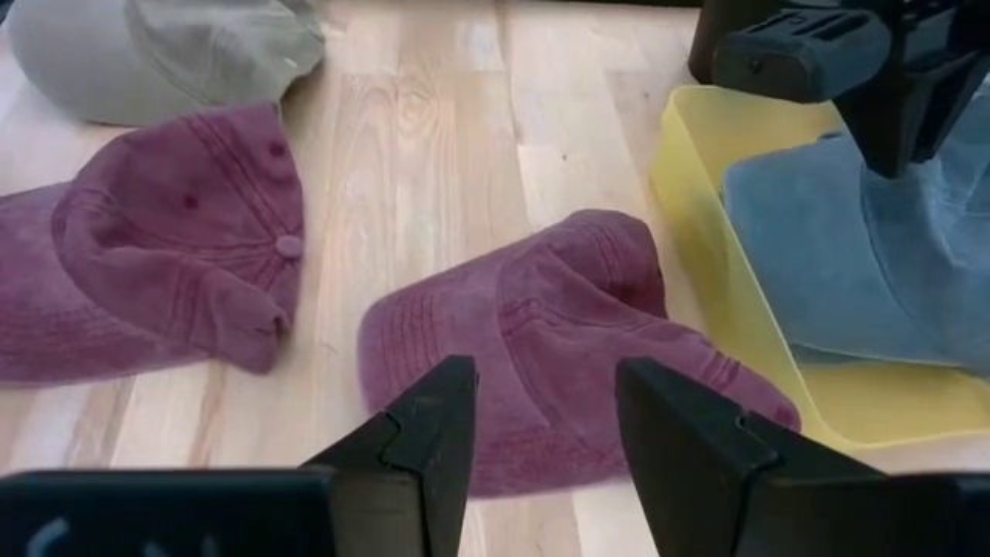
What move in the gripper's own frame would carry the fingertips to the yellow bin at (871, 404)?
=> 22.1 cm to the right; 12.3 cm down; 16.7 cm forward
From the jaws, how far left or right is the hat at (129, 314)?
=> 20.6 cm to the left
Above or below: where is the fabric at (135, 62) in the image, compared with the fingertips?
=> above
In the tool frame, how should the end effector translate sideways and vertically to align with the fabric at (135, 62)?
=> 27.4 cm to the left; 7.9 cm up
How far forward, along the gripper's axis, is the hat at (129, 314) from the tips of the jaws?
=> 14.3 cm
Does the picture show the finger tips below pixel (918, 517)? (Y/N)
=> N
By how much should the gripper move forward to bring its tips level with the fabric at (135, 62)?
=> 29.6 cm
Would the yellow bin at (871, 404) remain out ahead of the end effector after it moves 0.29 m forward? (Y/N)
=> N
